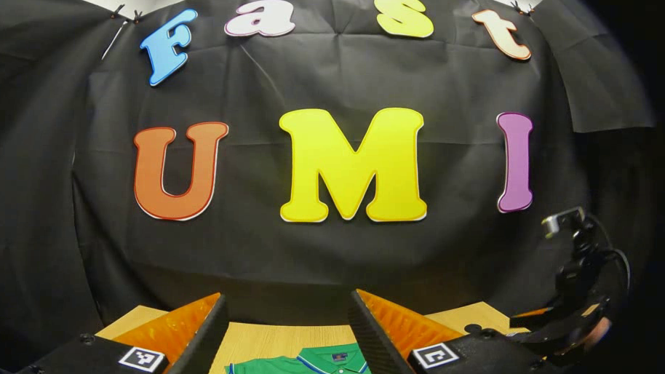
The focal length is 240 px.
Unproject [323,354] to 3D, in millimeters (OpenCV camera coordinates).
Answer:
(0, 386, 353)

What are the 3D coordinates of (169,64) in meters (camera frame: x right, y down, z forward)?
(-0.461, -0.423, 0.464)

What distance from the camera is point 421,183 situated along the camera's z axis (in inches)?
18.54

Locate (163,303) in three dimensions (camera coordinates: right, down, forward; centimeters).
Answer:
(-45.8, 38.0, 44.1)

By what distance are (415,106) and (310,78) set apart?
0.255m

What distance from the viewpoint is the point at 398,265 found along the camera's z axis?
18.38 inches

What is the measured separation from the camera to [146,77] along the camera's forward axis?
0.455m

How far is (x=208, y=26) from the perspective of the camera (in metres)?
0.465

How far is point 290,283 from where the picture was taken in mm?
460

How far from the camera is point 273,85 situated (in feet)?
1.622

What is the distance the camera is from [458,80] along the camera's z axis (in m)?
0.491

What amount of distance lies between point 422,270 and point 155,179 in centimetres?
70.4

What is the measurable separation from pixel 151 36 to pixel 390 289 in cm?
112.0

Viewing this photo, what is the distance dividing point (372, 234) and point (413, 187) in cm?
13.9

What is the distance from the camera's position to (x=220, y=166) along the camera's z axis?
0.481 m

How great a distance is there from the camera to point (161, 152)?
0.469 meters

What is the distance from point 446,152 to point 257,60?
530 mm

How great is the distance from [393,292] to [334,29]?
0.780m
